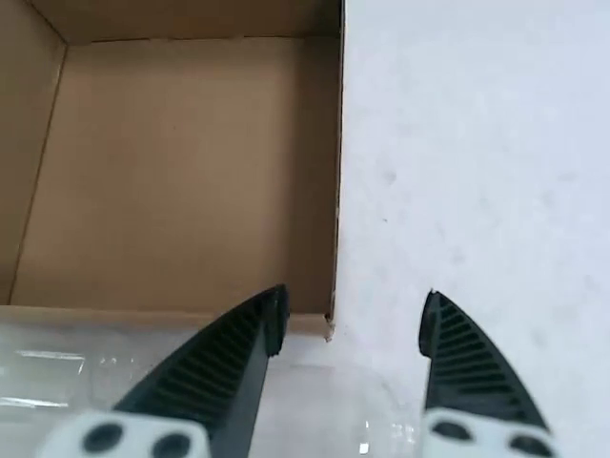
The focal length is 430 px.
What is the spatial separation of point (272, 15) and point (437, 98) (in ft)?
0.30

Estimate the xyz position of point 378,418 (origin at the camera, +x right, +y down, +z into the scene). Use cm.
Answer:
(3.3, 8.1, 18.2)

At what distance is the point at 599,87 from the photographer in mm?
203

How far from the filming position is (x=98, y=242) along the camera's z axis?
212 millimetres

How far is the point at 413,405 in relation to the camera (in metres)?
0.18

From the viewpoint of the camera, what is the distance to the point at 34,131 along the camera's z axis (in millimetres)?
220

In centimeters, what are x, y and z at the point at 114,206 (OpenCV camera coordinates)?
(-9.2, -0.9, 21.5)

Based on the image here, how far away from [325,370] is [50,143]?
0.590 ft

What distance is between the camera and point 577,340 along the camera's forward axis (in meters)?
0.18

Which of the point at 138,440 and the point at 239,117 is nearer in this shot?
the point at 138,440

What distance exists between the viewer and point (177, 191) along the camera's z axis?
213mm

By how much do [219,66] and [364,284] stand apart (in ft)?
0.44

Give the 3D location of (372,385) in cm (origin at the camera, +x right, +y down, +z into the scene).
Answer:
(3.1, 6.9, 18.4)

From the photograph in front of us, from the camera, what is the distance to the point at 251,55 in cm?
22.6

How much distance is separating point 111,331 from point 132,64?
13.8cm

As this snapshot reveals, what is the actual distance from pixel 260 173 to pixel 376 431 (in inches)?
4.95

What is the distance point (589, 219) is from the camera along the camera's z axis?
191mm

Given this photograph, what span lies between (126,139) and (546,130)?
0.20 meters

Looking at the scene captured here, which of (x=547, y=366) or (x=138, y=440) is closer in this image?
(x=138, y=440)

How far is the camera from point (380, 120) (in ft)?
0.69
